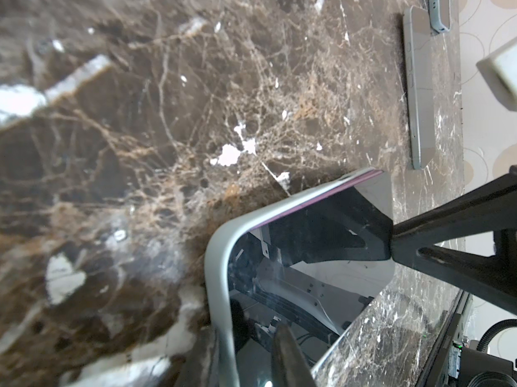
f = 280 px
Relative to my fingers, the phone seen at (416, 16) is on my right.
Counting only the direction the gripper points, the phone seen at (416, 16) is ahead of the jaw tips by 9.5 in.
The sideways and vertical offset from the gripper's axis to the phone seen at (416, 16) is 6.6 in right and 3.9 in up.
